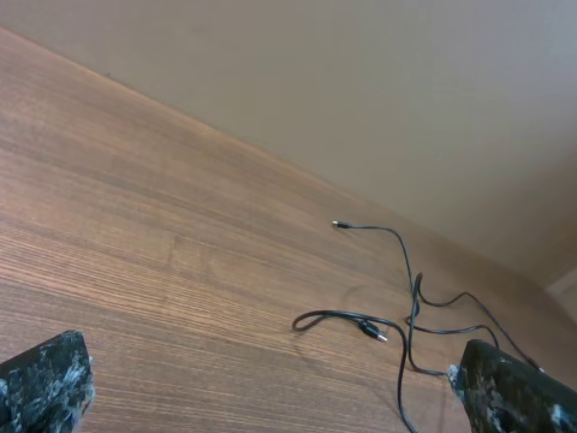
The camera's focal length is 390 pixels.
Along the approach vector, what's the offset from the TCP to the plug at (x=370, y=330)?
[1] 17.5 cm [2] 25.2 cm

2

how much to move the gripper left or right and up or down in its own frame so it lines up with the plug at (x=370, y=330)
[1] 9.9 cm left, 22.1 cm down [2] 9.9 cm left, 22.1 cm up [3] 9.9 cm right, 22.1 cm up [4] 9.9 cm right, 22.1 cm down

4

